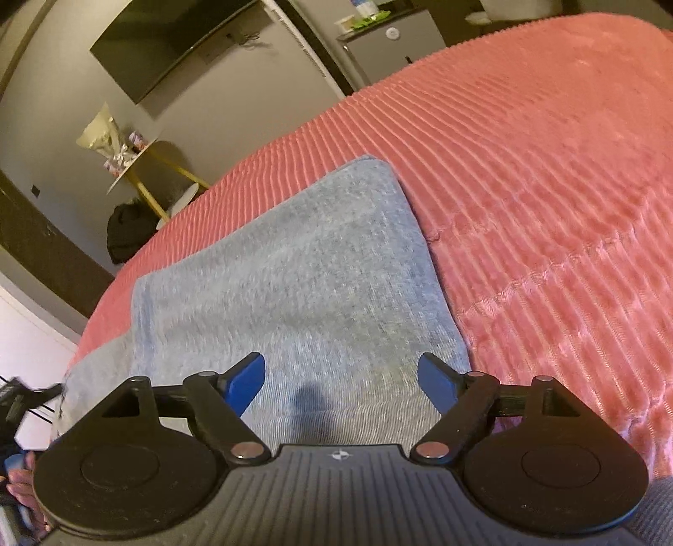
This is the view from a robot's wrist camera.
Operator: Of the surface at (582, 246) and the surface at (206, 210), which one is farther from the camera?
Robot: the surface at (206, 210)
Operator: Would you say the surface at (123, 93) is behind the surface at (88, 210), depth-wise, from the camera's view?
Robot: no
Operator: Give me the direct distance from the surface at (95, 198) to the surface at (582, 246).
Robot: 2.833 metres
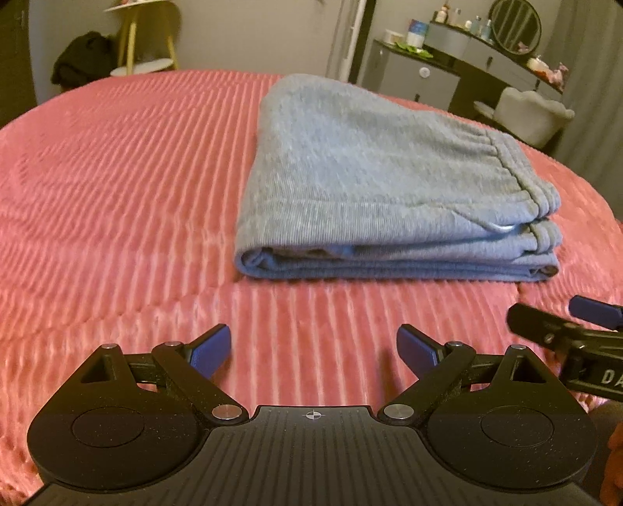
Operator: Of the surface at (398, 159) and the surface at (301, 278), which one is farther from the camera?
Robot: the surface at (398, 159)
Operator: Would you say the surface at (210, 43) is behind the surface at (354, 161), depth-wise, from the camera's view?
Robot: yes
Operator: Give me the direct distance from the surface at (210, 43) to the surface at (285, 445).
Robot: 2.075 metres
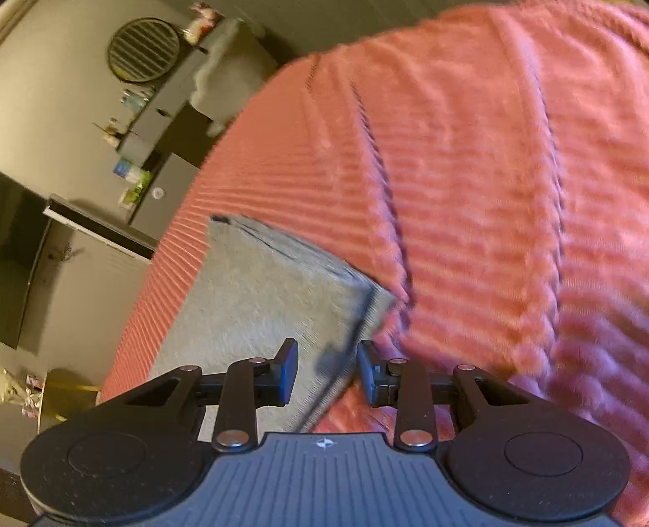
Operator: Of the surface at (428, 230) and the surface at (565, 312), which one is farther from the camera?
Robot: the surface at (428, 230)
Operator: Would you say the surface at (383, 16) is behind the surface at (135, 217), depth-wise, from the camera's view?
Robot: no
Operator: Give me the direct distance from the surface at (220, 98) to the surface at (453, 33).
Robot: 1.317 metres
